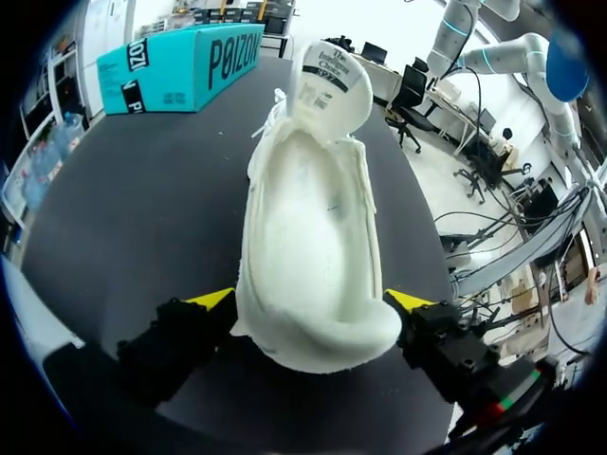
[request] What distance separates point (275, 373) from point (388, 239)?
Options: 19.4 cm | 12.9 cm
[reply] 19.4 cm
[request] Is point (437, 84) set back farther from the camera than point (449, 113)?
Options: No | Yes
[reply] No
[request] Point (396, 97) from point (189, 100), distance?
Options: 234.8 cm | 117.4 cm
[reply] 234.8 cm
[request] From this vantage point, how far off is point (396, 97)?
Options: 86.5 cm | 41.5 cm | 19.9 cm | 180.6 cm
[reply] 180.6 cm
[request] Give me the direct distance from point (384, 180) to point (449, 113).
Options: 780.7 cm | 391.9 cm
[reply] 391.9 cm
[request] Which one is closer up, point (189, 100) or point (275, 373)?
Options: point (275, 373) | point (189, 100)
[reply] point (275, 373)
